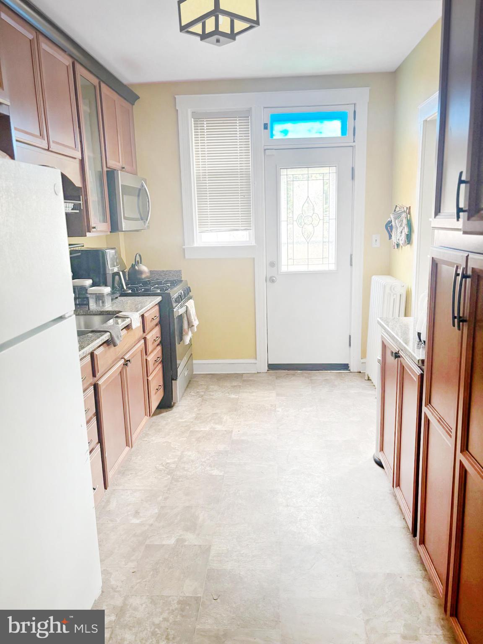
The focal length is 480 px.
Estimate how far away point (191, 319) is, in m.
4.06
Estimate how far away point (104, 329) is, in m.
2.47
